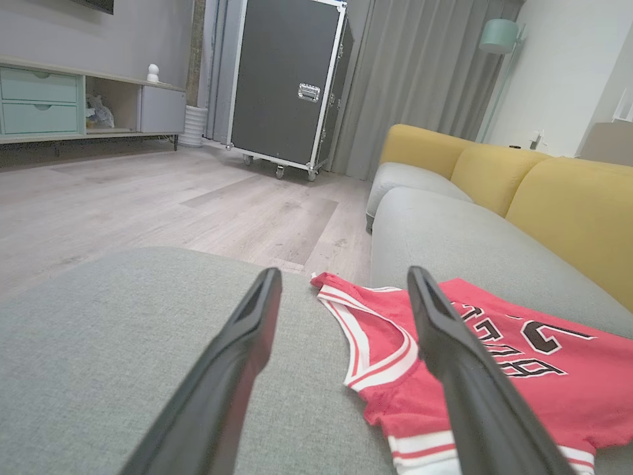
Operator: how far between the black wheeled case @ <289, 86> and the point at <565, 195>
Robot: 77.4 inches.
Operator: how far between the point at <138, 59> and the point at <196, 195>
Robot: 59.3 inches.
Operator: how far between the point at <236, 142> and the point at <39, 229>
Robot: 65.3 inches.
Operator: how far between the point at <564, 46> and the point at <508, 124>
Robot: 25.8 inches.
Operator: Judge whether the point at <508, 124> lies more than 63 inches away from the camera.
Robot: Yes.
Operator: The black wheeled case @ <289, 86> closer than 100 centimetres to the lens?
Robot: No.
